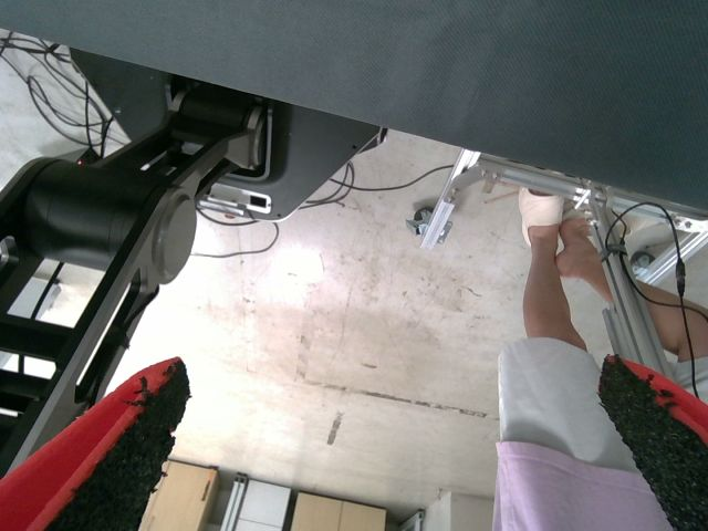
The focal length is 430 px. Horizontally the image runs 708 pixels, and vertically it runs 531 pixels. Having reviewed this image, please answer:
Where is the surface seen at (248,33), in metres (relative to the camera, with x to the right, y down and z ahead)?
(-0.044, -0.097, 0.170)

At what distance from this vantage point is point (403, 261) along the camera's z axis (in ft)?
5.187

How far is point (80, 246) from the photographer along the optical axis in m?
0.464

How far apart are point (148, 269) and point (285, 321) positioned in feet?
4.972

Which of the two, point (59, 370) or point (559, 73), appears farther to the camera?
point (59, 370)

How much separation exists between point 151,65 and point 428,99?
0.123m

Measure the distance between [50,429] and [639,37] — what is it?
45.3 cm

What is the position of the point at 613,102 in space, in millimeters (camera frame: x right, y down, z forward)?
(104, -69, 170)

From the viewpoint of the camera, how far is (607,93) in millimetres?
168

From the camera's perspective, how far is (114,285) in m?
0.413

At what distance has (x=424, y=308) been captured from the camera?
176.5cm

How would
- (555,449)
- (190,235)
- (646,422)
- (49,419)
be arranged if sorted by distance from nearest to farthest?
(646,422) → (49,419) → (190,235) → (555,449)

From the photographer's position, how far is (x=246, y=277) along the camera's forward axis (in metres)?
1.761

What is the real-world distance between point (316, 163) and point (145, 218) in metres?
0.450

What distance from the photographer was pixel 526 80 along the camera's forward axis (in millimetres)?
169

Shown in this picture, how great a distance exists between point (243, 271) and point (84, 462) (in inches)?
67.98

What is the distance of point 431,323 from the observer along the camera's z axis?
183.6cm

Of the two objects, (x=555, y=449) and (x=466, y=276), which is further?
(x=466, y=276)

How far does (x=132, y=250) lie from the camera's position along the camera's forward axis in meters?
0.436

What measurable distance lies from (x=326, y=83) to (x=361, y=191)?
1204mm

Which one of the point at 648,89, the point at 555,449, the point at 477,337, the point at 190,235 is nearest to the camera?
the point at 648,89

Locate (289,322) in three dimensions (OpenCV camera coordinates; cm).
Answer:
(-31.3, 22.5, 196.8)

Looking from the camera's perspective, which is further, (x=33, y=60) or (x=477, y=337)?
(x=477, y=337)
